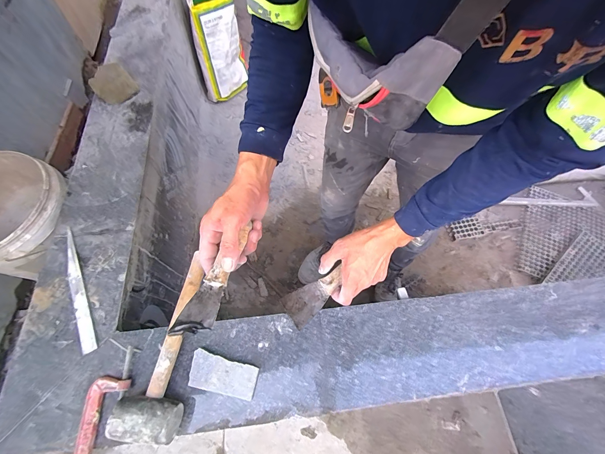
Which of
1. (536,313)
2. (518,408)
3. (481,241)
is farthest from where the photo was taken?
(481,241)

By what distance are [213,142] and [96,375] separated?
49.93 inches

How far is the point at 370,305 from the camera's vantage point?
558 millimetres

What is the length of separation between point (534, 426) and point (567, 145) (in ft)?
2.87

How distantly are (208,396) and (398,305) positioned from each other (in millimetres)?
403

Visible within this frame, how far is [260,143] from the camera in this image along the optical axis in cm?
37.6

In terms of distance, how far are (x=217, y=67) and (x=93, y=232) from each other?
3.994 ft

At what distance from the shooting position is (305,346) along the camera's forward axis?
51.7 centimetres

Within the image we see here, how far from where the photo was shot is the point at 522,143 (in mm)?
308

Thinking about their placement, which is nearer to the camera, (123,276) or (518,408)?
(123,276)

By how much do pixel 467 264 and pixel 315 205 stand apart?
2.508 feet

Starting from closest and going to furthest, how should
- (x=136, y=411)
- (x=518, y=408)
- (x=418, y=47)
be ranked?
(x=418, y=47), (x=136, y=411), (x=518, y=408)

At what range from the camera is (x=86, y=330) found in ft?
1.71

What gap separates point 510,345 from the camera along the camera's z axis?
534 millimetres

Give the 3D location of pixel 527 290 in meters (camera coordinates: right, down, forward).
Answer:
(0.499, 0.141, 0.594)

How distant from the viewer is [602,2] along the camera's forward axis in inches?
5.75

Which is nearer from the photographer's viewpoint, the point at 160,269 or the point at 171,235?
the point at 160,269

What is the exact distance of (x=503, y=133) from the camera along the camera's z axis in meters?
0.33

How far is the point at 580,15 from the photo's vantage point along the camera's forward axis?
6.19 inches

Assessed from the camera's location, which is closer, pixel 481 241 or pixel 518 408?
pixel 518 408

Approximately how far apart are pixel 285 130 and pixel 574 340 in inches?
27.79

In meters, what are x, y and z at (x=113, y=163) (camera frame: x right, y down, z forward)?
(-0.498, -0.167, 0.706)

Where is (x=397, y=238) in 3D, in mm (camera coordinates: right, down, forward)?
(150, 18, 423)
